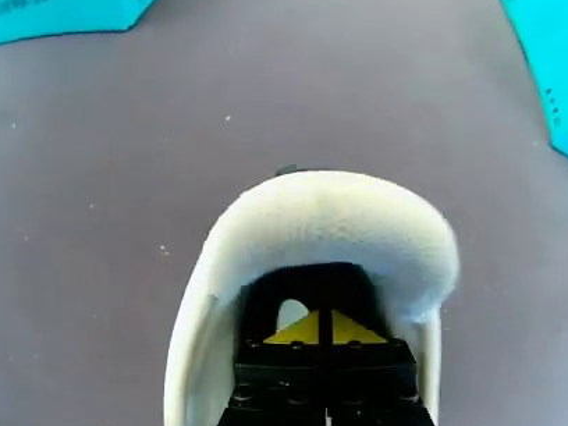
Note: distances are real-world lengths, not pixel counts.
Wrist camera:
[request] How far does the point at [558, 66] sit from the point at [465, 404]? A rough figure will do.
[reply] 0.34 meters.
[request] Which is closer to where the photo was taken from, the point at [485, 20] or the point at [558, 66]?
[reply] The point at [558, 66].
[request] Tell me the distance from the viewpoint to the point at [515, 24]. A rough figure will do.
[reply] 0.24 meters.
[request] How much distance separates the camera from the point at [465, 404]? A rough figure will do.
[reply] 0.14 meters.
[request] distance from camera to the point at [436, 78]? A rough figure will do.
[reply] 0.20 meters.
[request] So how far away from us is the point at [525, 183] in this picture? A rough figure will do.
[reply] 0.18 meters.
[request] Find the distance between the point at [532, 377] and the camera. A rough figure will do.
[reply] 0.14 meters.
